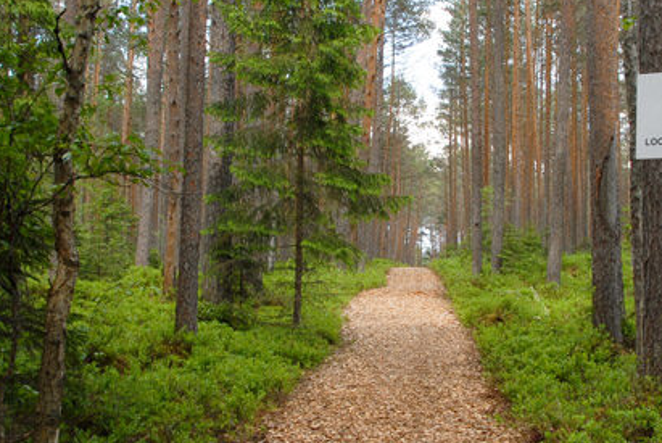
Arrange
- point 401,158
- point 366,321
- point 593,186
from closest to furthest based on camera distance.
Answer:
point 593,186 → point 366,321 → point 401,158

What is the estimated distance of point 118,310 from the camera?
12341 millimetres

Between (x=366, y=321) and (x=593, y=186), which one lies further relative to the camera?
(x=366, y=321)

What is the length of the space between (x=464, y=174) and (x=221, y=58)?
81.8 feet

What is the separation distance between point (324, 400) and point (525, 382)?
2421 millimetres

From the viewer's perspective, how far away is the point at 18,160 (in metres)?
4.88

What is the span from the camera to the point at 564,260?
2294cm

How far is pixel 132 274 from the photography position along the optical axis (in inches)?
668

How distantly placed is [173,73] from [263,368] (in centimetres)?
597

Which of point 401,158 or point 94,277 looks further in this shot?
point 401,158

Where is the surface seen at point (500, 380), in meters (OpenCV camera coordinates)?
(2.14, 1.97, 9.44)

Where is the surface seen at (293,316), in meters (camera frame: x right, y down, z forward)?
(-0.55, 1.54, 12.85)

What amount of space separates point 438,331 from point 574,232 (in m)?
16.7

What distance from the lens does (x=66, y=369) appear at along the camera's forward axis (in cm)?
699

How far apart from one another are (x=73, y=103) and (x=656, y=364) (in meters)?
5.41

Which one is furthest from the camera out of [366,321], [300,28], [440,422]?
[366,321]

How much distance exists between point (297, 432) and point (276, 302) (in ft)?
23.1

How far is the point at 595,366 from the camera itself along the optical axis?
8361 millimetres

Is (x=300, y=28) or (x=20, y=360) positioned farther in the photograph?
(x=300, y=28)

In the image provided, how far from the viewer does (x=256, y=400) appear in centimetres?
868

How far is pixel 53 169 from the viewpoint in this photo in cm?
562

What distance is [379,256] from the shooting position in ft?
126

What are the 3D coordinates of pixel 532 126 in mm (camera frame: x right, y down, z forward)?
(7800, -3661, 28408)
